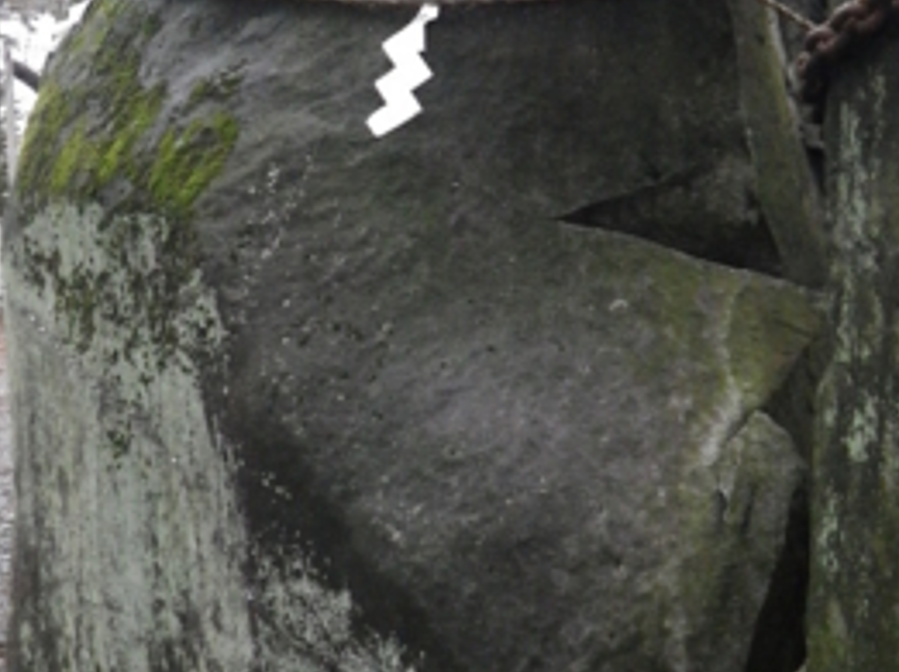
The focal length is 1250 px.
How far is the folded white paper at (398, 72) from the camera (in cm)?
270.0
